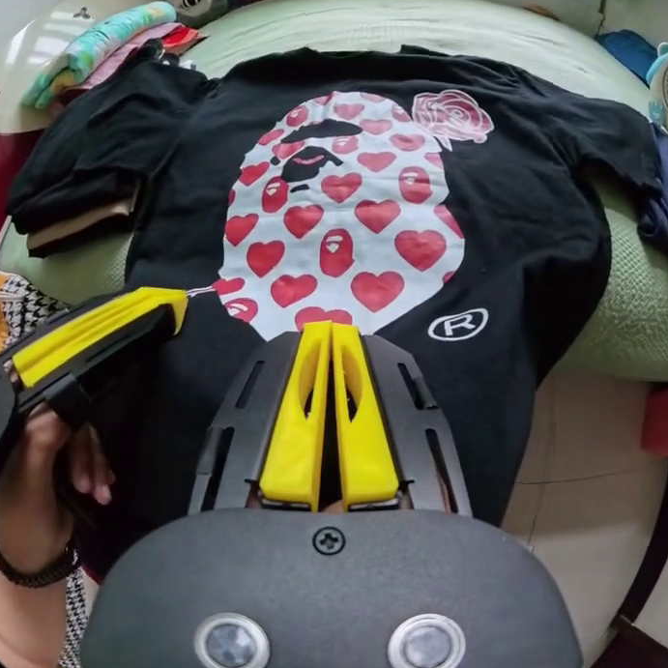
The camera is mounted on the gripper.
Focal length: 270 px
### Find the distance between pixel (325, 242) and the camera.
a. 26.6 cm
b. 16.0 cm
a. 26.6 cm

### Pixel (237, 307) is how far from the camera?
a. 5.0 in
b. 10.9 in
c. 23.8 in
b. 10.9 in

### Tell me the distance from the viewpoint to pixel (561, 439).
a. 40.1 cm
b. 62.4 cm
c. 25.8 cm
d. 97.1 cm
b. 62.4 cm

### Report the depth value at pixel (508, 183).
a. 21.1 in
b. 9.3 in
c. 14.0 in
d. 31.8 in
b. 9.3 in

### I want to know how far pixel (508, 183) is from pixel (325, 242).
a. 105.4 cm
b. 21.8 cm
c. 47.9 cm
b. 21.8 cm

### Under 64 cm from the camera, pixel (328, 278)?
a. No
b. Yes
b. Yes

